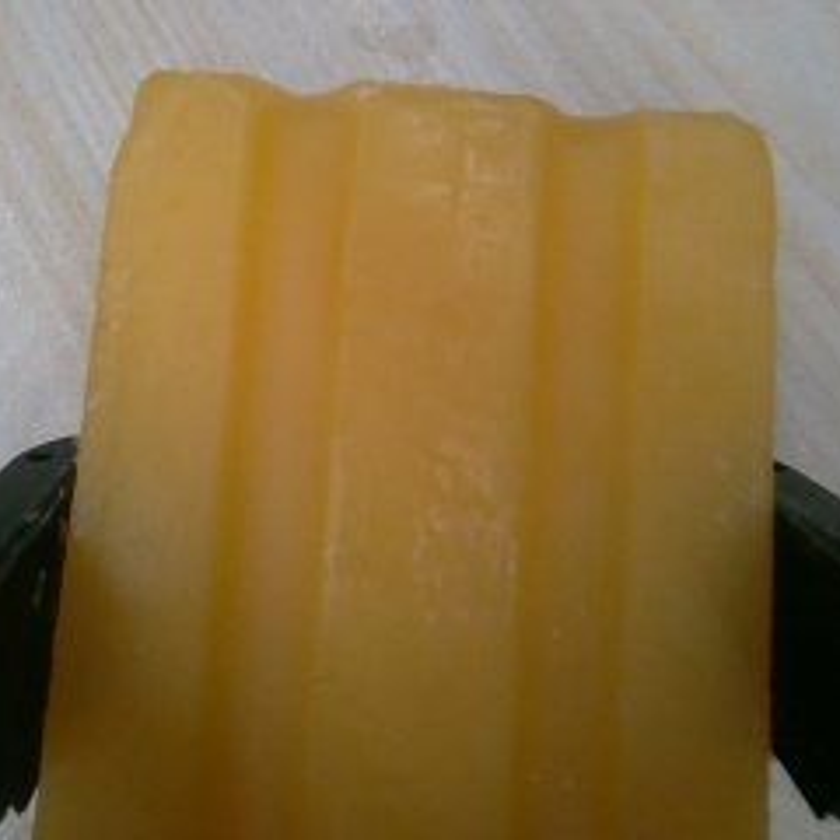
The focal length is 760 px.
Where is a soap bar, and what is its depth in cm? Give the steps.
Pixel: (414, 614)
Edge pixels: (82, 456), (768, 463)
Size in the image = √((768 − 82)² + (463 − 456)²) = 686 px
True size ≈ 6.8 cm
Distance from the camera = focal length × true size ÷ size in the image = 760 × 6.8 ÷ 686 = 7.5 cm
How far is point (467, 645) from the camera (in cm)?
7.2
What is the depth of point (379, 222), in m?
0.075
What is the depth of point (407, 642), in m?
0.072
